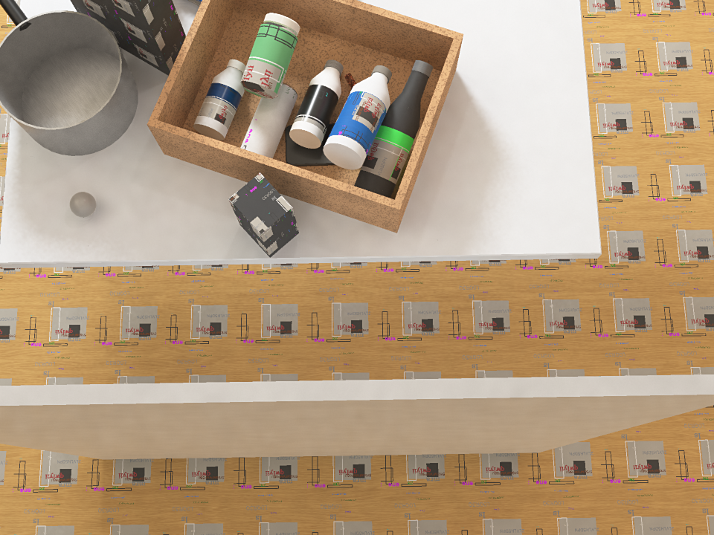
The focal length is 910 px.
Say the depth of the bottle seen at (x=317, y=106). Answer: Depth: 4.7 feet.
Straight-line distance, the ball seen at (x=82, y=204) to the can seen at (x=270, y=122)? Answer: They're about 1.0 feet apart.
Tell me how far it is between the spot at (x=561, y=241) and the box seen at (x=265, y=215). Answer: My estimate is 1.5 feet.
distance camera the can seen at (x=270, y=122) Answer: Estimated at 4.7 feet.
